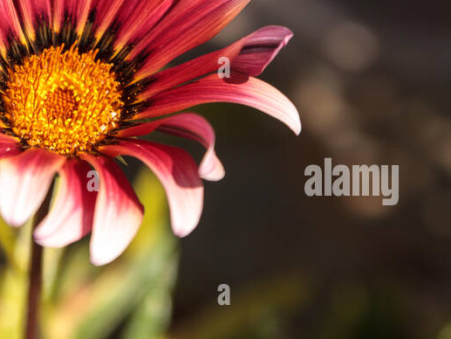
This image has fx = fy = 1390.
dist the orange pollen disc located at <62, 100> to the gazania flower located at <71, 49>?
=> About 0.4in
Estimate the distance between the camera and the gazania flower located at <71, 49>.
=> About 10.4in
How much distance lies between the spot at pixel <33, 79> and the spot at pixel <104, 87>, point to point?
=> About 0.5in
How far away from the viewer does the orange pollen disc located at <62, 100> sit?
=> About 10.2in
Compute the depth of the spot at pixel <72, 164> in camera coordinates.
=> About 9.7in
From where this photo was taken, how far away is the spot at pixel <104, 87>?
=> About 10.1in
